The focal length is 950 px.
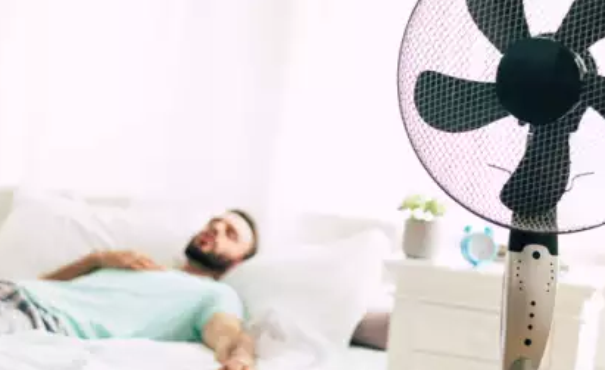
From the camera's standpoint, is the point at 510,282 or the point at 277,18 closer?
the point at 510,282

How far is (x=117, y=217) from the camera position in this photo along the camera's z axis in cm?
282

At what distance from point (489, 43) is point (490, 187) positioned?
20 cm

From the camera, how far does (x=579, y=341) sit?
2.02 meters

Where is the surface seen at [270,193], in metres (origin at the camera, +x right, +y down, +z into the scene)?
(-0.10, 0.03, 2.94)

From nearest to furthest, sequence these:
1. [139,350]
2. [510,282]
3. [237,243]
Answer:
[510,282], [139,350], [237,243]

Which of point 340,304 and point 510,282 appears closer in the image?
point 510,282

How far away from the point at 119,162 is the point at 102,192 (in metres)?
0.12

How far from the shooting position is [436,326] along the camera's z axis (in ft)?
7.03

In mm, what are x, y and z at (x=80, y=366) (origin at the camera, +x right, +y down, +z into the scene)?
(-442, 360, 1922)

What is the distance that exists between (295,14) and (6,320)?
129 cm

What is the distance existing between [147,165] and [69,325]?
0.94 m

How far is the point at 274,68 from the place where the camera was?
2.94 meters

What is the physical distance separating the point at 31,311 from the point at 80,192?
100 cm

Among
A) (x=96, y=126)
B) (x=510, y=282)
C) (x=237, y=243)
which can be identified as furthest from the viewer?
(x=96, y=126)

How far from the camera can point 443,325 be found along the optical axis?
7.02 ft

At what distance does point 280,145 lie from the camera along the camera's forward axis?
2917mm

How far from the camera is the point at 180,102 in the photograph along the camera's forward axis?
3062 millimetres

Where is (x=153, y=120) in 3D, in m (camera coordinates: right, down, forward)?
(-0.48, -0.21, 3.10)

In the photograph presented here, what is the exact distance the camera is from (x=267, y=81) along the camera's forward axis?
2.95 m

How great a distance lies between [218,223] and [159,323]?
0.40 metres

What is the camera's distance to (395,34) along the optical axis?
9.26ft

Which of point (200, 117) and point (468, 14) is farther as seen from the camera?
point (200, 117)
